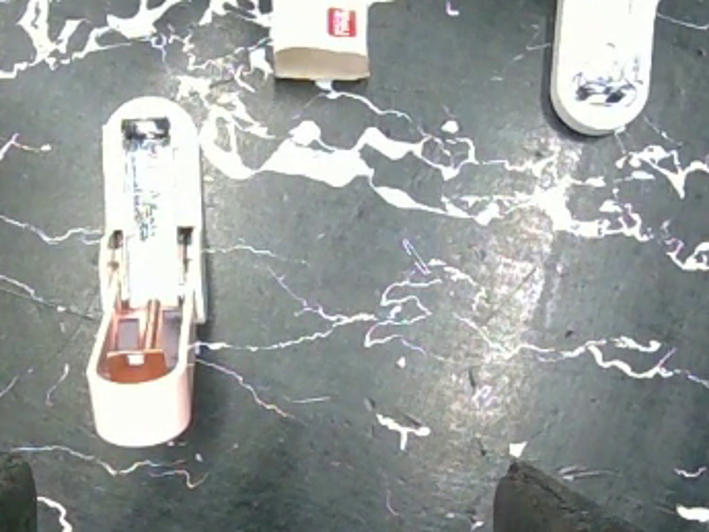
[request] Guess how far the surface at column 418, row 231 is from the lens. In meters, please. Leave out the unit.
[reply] 0.271
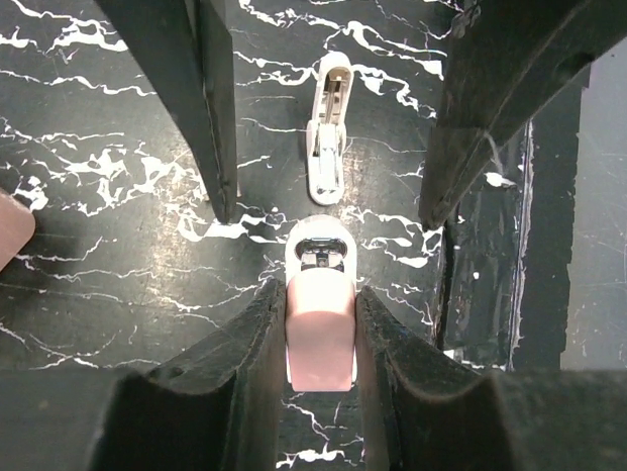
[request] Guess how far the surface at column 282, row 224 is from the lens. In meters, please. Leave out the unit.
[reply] 0.349
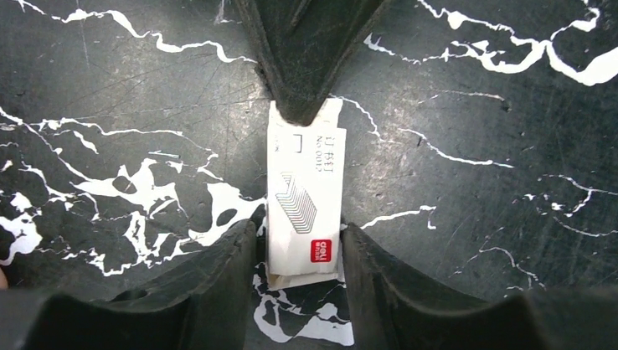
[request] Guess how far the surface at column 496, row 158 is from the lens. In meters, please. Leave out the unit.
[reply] 0.158
